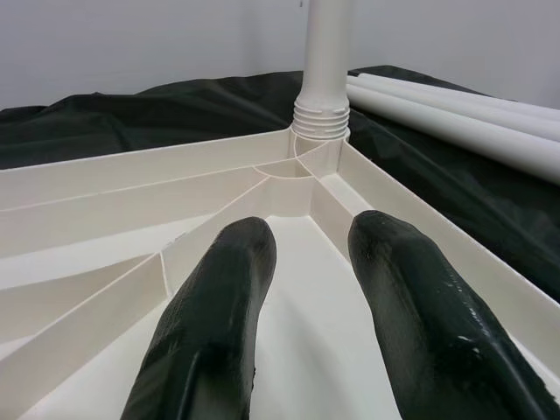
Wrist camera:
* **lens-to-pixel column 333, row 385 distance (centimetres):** 14
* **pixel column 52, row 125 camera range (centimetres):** 39
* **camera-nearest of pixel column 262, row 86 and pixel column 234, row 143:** pixel column 234, row 143
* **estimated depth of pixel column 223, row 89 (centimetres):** 50
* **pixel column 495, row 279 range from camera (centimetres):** 18
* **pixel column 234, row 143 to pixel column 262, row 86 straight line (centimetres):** 27
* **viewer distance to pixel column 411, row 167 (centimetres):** 33
